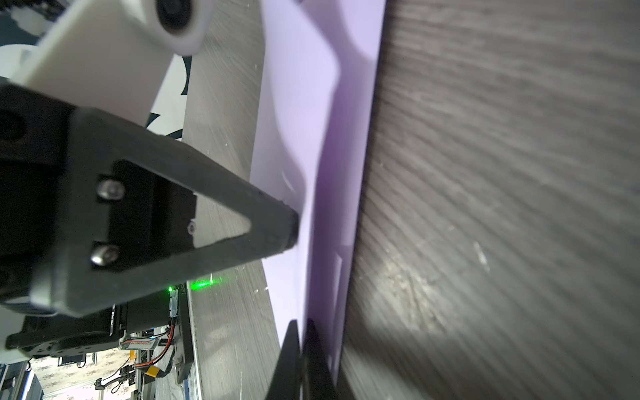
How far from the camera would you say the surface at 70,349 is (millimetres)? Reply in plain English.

The distance between the camera and the surface at 70,349 comes out to 250 millimeters.

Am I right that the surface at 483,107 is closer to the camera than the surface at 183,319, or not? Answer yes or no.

Yes

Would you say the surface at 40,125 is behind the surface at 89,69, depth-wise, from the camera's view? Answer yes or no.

No

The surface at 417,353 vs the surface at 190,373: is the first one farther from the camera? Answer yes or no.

No

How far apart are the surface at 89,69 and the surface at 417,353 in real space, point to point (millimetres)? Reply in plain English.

Measured point to point, the surface at 89,69 and the surface at 417,353 are 148 millimeters apart.

